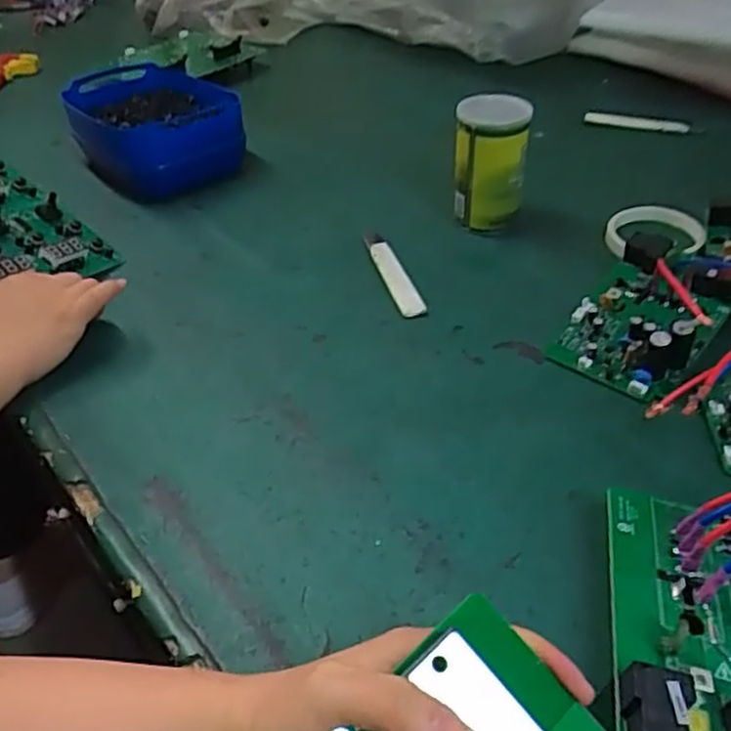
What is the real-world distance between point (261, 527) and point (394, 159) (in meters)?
0.534

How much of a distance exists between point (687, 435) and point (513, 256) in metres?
0.251

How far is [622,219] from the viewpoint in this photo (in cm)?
69.1

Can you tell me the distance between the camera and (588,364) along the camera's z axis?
542 millimetres

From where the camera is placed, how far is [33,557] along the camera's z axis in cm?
96.9

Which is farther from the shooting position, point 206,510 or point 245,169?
point 245,169

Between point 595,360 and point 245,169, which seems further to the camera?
point 245,169

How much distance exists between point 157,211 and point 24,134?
345 millimetres

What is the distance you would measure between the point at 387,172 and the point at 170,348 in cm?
36.0

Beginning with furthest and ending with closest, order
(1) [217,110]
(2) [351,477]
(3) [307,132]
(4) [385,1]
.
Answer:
(4) [385,1] → (3) [307,132] → (1) [217,110] → (2) [351,477]

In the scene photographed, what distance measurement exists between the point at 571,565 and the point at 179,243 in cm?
48.6

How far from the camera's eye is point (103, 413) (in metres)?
0.537

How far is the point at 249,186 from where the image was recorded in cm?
82.1

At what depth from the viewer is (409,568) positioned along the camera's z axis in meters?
0.425

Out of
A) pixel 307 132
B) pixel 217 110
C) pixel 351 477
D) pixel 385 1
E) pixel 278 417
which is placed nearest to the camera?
pixel 351 477

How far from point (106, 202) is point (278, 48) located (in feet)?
1.571

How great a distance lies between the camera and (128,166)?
2.560 feet

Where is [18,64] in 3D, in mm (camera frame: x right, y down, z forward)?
(-537, -464, 1120)

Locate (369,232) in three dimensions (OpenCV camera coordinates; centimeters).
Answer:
(0.4, -13.0, 70.9)

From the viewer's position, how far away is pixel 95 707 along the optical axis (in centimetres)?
31.0

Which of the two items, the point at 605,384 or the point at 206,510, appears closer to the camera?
the point at 206,510

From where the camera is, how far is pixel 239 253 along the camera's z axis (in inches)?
27.69

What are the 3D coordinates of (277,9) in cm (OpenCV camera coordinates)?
(-14.6, -58.9, 119.8)
